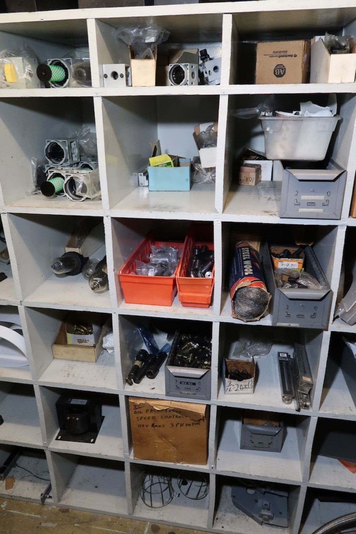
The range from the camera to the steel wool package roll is 2.00 metres.
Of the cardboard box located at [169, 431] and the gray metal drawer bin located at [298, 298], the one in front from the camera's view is the gray metal drawer bin.
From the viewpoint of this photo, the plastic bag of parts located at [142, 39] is 1.99 metres away.
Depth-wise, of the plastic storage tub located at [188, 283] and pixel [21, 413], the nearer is the plastic storage tub located at [188, 283].
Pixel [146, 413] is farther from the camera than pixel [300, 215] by 0.46 metres.
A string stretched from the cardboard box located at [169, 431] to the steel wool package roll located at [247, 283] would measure 0.75 metres.
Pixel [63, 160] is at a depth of 2.23 metres.
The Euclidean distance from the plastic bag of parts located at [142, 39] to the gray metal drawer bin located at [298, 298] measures 1.01 metres.
